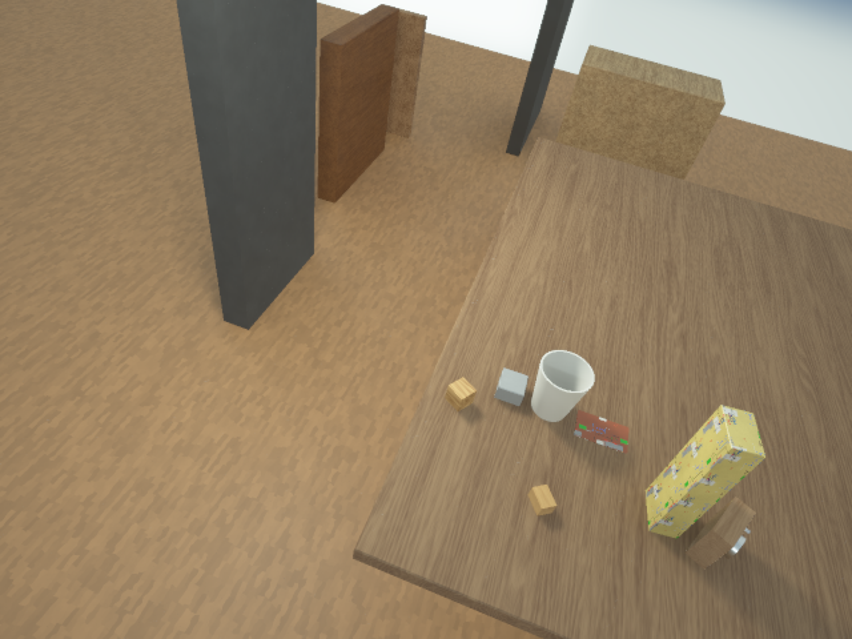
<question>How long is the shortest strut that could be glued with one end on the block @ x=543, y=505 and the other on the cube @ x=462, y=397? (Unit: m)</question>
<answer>Approximately 0.165 m.</answer>
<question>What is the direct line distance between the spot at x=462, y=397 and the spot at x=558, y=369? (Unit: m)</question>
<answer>Approximately 0.169 m.</answer>
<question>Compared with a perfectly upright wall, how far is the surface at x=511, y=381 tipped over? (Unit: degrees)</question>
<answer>Approximately 90°.</answer>
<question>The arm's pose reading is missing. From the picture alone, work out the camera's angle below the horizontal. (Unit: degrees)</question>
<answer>Approximately 44°.</answer>
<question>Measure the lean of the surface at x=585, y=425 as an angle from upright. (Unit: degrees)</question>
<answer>Approximately 90°.</answer>
